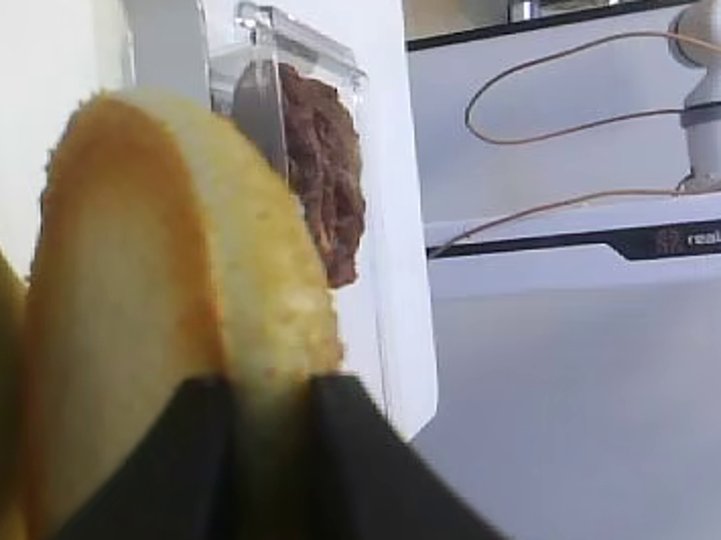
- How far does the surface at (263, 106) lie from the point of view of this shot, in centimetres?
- 33.1 centimetres
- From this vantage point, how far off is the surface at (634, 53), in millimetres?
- 1420 millimetres
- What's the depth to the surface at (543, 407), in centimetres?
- 167.0 centimetres
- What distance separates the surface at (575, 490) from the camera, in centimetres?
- 165.8 centimetres
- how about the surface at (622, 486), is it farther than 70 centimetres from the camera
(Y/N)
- Y
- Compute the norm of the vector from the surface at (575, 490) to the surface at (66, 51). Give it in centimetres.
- 149.6 centimetres
